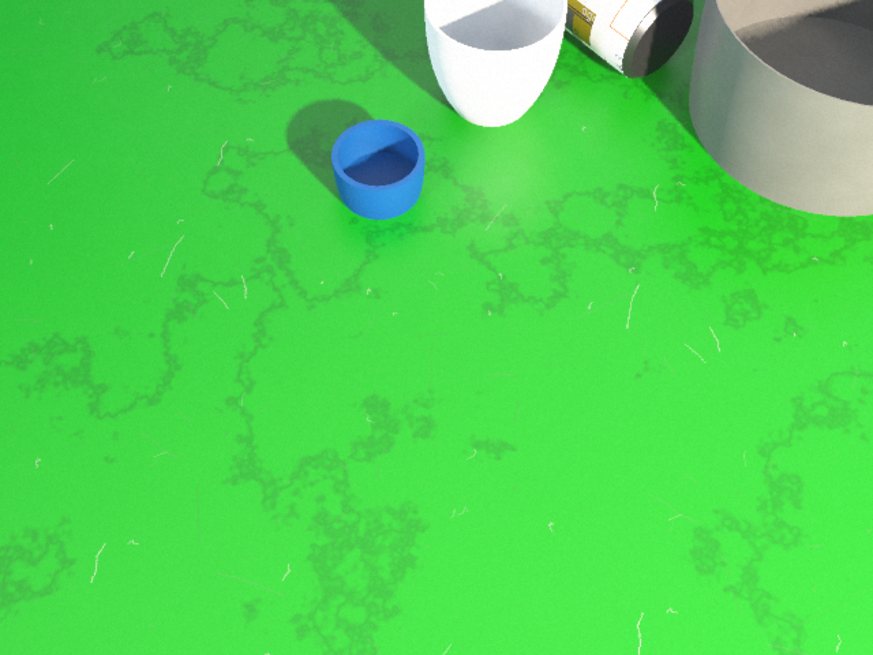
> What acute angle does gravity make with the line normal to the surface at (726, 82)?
88°
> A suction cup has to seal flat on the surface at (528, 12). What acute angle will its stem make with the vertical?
81°
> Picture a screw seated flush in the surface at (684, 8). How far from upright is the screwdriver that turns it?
89°
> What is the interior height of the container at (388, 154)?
1 in
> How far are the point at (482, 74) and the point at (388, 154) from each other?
3 in
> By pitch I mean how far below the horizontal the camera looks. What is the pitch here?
58°
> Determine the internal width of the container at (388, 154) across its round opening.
2 in
